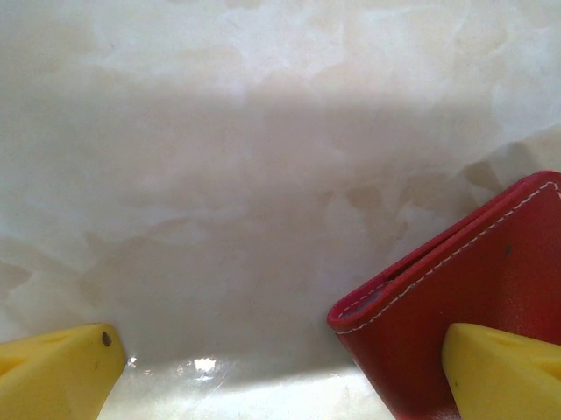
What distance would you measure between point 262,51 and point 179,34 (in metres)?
0.021

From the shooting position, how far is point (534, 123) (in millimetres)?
102

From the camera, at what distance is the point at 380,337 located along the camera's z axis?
89 mm

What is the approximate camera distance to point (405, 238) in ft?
0.330

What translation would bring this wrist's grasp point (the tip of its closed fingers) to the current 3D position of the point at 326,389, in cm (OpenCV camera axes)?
(1.5, 1.9, 1.0)

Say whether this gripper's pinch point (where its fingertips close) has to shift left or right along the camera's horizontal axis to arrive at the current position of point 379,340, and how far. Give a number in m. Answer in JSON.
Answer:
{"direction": "right", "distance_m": 0.026}

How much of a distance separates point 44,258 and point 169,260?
0.102 feet

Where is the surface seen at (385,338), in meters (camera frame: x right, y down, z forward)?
(0.029, 0.032, 0.089)

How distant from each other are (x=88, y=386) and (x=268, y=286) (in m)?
0.051

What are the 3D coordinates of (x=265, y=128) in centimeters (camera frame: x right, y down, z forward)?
(-0.3, -2.2, 9.1)

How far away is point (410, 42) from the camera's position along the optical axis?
9.3 centimetres

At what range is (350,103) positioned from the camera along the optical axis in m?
0.093

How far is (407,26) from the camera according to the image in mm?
93

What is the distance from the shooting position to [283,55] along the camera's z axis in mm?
89

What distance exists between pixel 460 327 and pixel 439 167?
0.044 meters

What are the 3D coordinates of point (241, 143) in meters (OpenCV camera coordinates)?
(-0.009, -0.018, 0.090)

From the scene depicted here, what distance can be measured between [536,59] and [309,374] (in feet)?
0.374

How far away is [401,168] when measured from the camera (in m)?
0.098

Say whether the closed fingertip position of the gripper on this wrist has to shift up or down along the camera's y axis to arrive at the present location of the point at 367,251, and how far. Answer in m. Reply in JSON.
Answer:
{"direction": "up", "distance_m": 0.023}

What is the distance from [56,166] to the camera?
0.277 feet

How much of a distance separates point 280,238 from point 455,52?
72mm

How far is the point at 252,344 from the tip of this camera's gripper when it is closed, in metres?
0.009
